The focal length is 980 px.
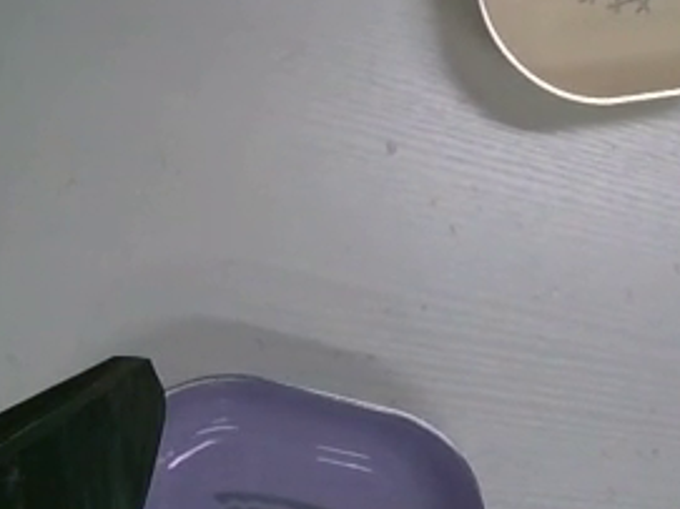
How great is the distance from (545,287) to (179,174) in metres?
0.153

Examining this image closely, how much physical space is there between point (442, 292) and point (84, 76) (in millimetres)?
160

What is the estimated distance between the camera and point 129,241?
387mm

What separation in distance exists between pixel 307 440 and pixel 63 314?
0.102 meters

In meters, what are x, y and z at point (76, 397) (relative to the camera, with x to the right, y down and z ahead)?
(-0.033, 0.018, 0.130)

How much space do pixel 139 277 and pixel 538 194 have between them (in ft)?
0.532

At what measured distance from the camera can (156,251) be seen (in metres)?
0.387

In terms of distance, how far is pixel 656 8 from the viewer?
414mm

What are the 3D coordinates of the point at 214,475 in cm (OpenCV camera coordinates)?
(-4.7, 8.4, 38.2)

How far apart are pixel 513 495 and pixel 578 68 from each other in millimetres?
181

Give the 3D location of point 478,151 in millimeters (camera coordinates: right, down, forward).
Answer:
(57, -42, 403)

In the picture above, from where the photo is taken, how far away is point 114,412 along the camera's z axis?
13.9 centimetres

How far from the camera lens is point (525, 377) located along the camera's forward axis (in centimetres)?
39.9

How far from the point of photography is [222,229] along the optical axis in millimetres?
390

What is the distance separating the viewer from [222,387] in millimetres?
363

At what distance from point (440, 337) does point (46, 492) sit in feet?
0.947

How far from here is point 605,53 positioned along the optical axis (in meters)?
0.410

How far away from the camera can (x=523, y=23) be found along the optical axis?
0.407 metres
